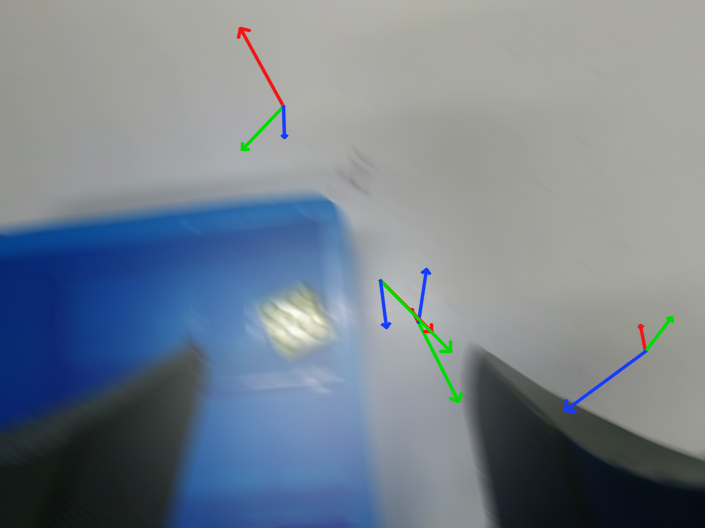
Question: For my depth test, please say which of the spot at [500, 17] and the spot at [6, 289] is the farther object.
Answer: spot at [500, 17]

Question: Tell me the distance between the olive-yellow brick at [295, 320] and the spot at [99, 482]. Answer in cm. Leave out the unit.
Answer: 21.4

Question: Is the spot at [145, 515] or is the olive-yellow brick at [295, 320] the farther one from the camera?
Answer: olive-yellow brick at [295, 320]

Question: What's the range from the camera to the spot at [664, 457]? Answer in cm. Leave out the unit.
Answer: 7.5

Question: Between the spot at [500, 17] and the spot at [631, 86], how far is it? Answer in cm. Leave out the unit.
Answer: 9.1

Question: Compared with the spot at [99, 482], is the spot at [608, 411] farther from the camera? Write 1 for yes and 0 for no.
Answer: 1

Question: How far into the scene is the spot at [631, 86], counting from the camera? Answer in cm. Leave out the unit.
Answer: 32.7

